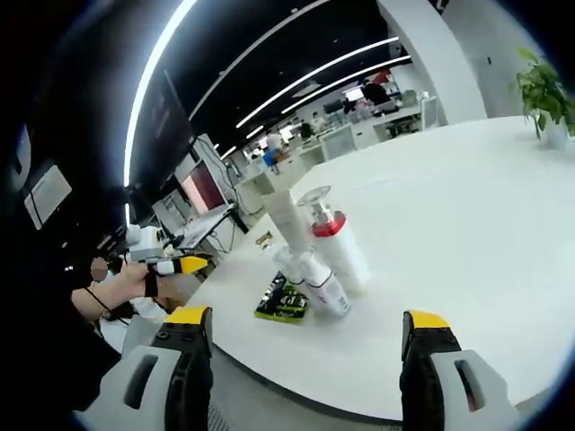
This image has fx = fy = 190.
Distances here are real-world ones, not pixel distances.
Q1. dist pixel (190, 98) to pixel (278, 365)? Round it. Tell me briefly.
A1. The distance from pixel (190, 98) to pixel (278, 365) is 399 cm.

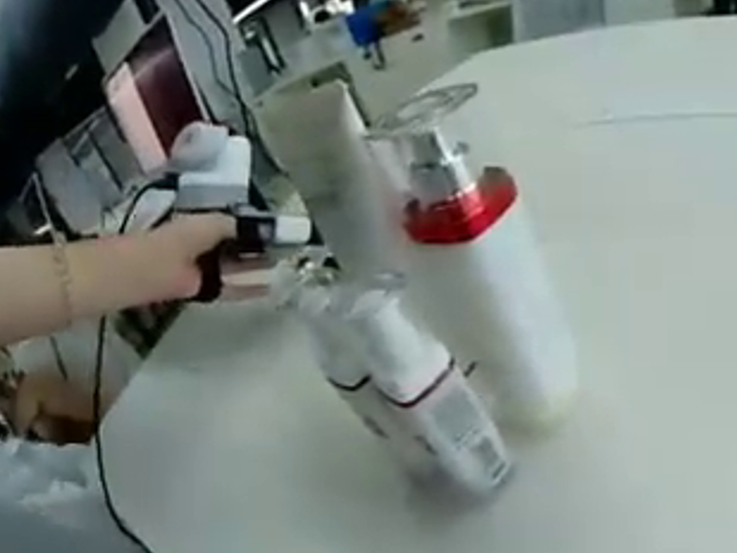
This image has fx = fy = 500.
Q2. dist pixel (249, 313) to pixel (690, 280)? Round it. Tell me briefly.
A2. The distance from pixel (249, 313) to pixel (690, 280) is 43 cm.

